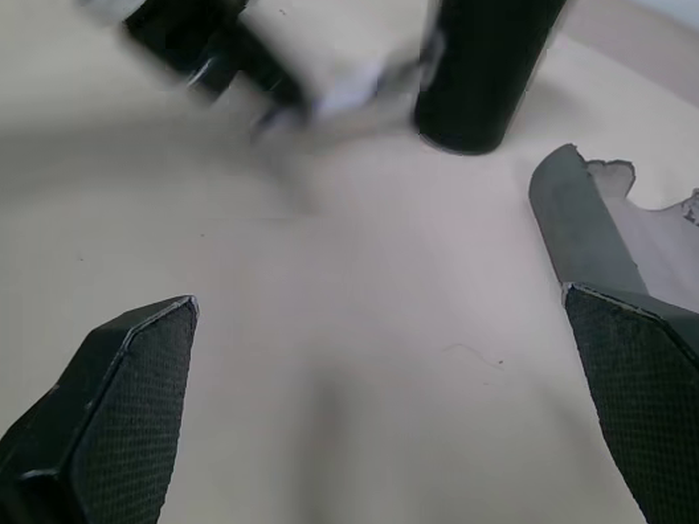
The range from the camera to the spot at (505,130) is 310 mm.
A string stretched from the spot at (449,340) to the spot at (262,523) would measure 98 mm.
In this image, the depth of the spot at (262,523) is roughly 146 mm.
